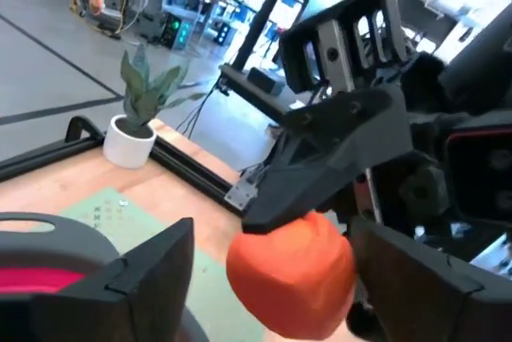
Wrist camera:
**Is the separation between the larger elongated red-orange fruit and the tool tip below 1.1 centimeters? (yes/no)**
No

